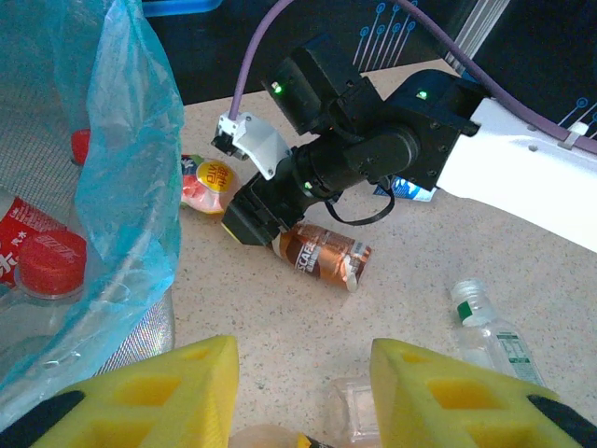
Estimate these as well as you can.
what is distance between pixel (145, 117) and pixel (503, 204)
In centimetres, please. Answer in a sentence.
The distance separating pixel (145, 117) and pixel (503, 204) is roughly 23.3 centimetres.
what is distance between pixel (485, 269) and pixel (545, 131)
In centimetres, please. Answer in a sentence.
The distance separating pixel (485, 269) and pixel (545, 131) is roughly 31.9 centimetres.
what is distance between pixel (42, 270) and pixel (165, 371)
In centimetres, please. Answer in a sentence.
The distance separating pixel (42, 270) and pixel (165, 371) is roughly 13.9 centimetres.
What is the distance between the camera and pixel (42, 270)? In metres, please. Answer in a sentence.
The estimated depth of pixel (42, 270) from the camera is 0.171 metres.
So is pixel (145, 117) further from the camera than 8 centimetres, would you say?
Yes.
